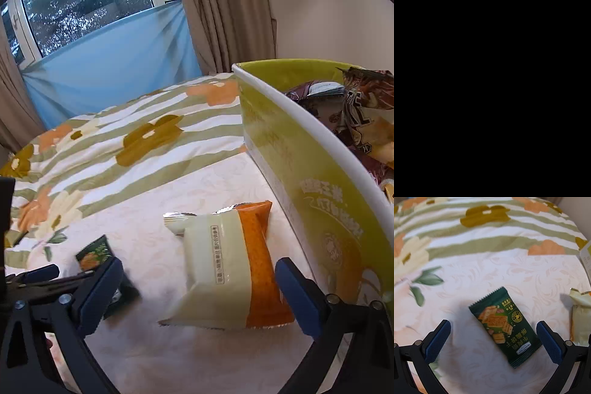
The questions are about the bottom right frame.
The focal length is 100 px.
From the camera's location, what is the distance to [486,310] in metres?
0.123

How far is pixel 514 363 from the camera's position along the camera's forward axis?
0.363 feet

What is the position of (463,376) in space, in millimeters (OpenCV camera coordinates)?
(-39, 107, 101)

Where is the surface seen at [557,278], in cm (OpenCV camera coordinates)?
(11.4, -2.8, 15.3)

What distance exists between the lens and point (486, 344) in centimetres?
11.7

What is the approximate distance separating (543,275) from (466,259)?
0.923ft

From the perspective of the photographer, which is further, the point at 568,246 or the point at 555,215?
the point at 555,215

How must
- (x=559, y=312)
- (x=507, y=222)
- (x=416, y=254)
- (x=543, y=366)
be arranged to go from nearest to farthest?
(x=543, y=366)
(x=559, y=312)
(x=416, y=254)
(x=507, y=222)

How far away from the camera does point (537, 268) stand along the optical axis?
0.158 m

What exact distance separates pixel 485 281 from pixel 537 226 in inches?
21.75

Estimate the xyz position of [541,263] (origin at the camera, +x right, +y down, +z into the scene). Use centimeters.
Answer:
(8.9, -5.7, 16.5)

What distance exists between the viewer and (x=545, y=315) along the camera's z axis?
0.133m

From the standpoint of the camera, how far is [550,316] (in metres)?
0.133

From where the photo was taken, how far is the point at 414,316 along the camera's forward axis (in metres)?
0.115

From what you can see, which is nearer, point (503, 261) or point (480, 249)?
point (503, 261)

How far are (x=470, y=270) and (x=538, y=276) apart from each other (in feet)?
0.343

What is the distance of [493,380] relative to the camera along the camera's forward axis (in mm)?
103

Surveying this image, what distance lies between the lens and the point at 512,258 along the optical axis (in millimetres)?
164

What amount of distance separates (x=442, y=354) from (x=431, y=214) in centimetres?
69.8

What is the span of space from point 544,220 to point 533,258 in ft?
1.977

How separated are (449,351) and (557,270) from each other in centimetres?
21.7

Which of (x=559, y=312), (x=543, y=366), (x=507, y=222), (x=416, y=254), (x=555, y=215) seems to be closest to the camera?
(x=543, y=366)

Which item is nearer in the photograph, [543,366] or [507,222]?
[543,366]
